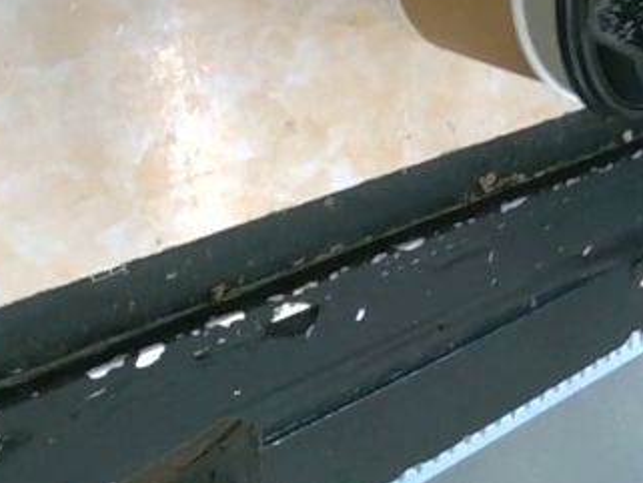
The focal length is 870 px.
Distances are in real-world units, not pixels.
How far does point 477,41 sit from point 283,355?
15.3 cm

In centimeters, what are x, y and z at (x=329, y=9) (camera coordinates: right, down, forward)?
(0.5, -8.9, 34.6)

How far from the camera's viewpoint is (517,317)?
1.456 feet

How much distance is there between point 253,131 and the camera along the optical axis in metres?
0.343

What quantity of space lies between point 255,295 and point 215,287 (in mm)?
17

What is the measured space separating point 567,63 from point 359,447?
21.7 cm

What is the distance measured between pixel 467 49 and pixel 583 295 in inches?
7.67

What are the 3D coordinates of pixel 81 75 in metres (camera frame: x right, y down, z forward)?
(-0.076, -0.053, 0.306)

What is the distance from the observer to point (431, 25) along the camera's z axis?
33.4 cm

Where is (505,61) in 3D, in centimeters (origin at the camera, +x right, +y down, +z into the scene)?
(6.5, -6.3, 30.3)

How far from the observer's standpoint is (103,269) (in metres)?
0.326

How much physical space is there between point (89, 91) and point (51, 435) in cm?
12.3

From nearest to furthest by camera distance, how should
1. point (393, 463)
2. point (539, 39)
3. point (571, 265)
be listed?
1. point (539, 39)
2. point (393, 463)
3. point (571, 265)

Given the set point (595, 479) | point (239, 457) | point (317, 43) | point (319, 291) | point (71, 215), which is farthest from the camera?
point (595, 479)

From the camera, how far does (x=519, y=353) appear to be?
446 millimetres

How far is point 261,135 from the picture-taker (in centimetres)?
34.5

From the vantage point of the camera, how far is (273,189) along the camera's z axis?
1.159 ft

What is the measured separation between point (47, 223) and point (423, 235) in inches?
6.40

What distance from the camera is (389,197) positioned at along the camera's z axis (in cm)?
38.9

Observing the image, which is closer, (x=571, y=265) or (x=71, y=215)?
(x=71, y=215)

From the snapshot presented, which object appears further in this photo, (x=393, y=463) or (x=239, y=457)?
(x=393, y=463)

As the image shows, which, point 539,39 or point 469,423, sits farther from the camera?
point 469,423

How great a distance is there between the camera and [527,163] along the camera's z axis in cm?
43.1
